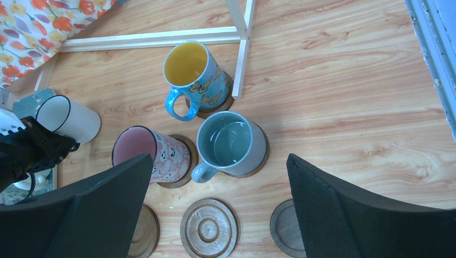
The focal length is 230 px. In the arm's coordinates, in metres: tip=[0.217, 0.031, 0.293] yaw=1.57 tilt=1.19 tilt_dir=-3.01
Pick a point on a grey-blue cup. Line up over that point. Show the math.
Grey-blue cup: at (230, 138)
Spot straight below the gripper: (273, 183)
Gap right in the picture ≈ -0.072 m
Gap up in the picture ≈ 0.083 m
Picture right, in the arm's axes = (cos(yaw), sin(yaw)) = (cos(1.57), sin(1.57)) = (0.001, 1.000)
Picture up, in the arm's axes = (-sin(yaw), cos(yaw)) = (-1.000, 0.001)
Move = gap right × picture right + gap up × picture up = -0.072 × (0.001, 1.000) + 0.083 × (-1.000, 0.001) = (-0.083, -0.072) m
Target = tip + move = (0.217, 0.031) + (-0.083, -0.072) = (0.134, -0.041) m
Distance to move = √((-0.083)² + (-0.072)²) = 0.110 m
Already lined up (within 0.02 m)? 0.110 ≥ 0.02, so no
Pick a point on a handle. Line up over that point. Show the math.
Handle: at (203, 173)
Spot straight below the gripper: (273, 183)
Gap right in the picture ≈ -0.097 m
Gap up in the picture ≈ 0.013 m
Picture right, in the arm's axes = (cos(yaw), sin(yaw)) = (cos(1.57), sin(1.57)) = (0.001, 1.000)
Picture up, in the arm's axes = (-sin(yaw), cos(yaw)) = (-1.000, 0.001)
Move = gap right × picture right + gap up × picture up = -0.097 × (0.001, 1.000) + 0.013 × (-1.000, 0.001) = (-0.013, -0.097) m
Target = tip + move = (0.217, 0.031) + (-0.013, -0.097) = (0.204, -0.066) m
Distance to move = √((-0.013)² + (-0.097)²) = 0.098 m
Already lined up (within 0.02 m)? 0.098 ≥ 0.02, so no
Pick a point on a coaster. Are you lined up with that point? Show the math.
Coaster: at (209, 226)
Spot straight below the gripper: (273, 183)
Gap right in the picture ≈ -0.116 m
Gap up in the picture ≈ -0.073 m
Picture right, in the arm's axes = (cos(yaw), sin(yaw)) = (cos(1.57), sin(1.57)) = (0.001, 1.000)
Picture up, in the arm's axes = (-sin(yaw), cos(yaw)) = (-1.000, 0.001)
Move = gap right × picture right + gap up × picture up = -0.116 × (0.001, 1.000) + (-0.073) × (-1.000, 0.001) = (0.073, -0.116) m
Target = tip + move = (0.217, 0.031) + (0.073, -0.116) = (0.290, -0.085) m
Distance to move = √(0.073² + (-0.116)²) = 0.137 m
Lined up (within 0.02 m)? 0.137 ≥ 0.02, so no
